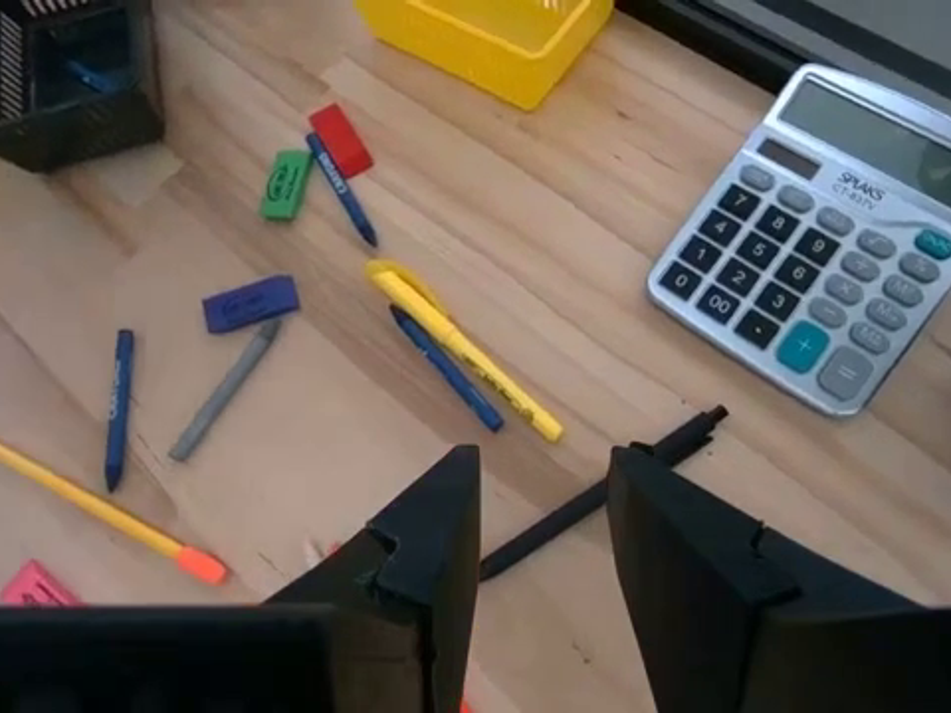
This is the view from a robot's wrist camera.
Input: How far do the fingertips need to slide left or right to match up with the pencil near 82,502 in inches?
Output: Left by 8.4 inches
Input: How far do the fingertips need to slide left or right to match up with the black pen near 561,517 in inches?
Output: Right by 0.9 inches
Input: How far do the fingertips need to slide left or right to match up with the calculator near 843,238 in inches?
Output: Right by 6.4 inches
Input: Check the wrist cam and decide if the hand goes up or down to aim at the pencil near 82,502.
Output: Down
